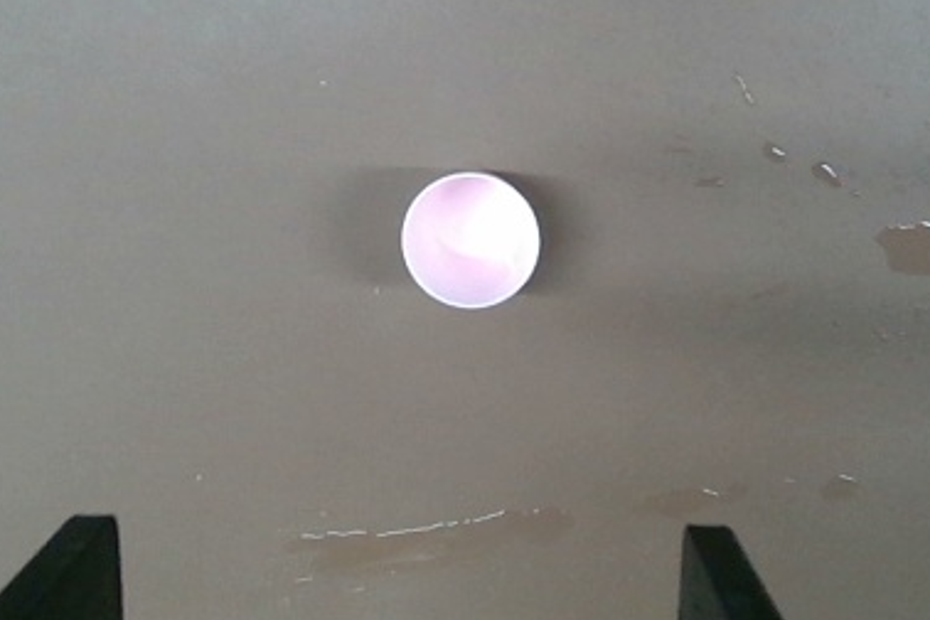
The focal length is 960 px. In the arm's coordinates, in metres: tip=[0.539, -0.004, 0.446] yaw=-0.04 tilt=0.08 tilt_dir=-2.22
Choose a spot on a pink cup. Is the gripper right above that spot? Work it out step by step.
Pink cup: at (468, 232)
Spot straight below the gripper: (478, 210)
Offset right in the picture ≈ -0.006 m
Offset up in the picture ≈ -0.013 m
Picture right, in the arm's axes = (cos(yaw), sin(yaw)) = (cos(-0.04), sin(-0.04)) = (0.999, -0.040)
Picture up, in the arm's axes = (-sin(yaw), cos(yaw)) = (0.040, 0.999)
Move = offset right × picture right + offset up × picture up = -0.006 × (0.999, -0.040) + (-0.013) × (0.040, 0.999) = (-0.007, -0.013) m
New position = tip + move = (0.539, -0.004) + (-0.007, -0.013) = (0.532, -0.017) m
Length of the move = √((-0.007)² + (-0.013)²) = 0.015 m
Lined up (within 0.02 m)? 0.015 < 0.02, so yes
